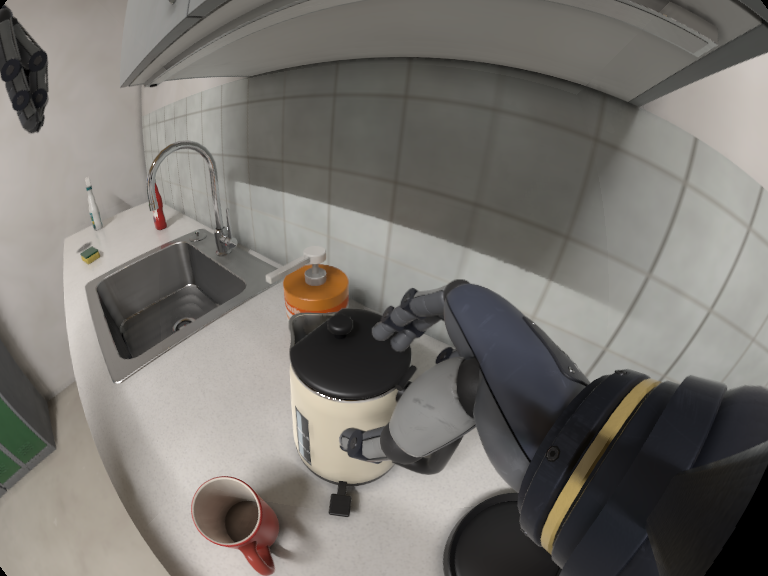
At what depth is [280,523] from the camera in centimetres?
25.7

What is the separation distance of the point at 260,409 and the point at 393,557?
294 mm

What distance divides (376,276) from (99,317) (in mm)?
730

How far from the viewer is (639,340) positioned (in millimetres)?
338

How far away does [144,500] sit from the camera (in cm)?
21.7

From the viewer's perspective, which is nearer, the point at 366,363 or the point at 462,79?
the point at 366,363

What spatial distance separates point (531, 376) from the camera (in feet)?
0.241

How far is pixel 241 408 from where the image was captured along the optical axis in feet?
1.283

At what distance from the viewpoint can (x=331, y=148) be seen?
19.91 inches

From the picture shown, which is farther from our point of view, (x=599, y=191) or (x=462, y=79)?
(x=462, y=79)

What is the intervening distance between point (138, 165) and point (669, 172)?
2.140m

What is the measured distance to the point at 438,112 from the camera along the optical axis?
37.5 cm

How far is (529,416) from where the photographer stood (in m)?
0.065

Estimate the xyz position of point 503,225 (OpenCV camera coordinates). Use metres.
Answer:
(0.183, -0.096, 0.405)

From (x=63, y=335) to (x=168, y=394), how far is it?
1.721m

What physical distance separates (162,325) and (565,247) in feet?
3.462

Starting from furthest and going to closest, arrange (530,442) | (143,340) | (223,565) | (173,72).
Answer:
(143,340) > (173,72) > (223,565) > (530,442)

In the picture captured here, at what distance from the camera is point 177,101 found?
0.742 metres

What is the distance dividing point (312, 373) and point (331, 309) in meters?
0.215

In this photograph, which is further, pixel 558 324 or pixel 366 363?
pixel 558 324

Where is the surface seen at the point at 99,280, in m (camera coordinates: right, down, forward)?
(-0.903, -0.024, 0.587)

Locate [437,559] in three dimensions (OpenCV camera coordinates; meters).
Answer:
(0.066, 0.334, 0.235)

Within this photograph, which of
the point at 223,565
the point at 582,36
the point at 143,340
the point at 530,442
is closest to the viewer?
the point at 530,442
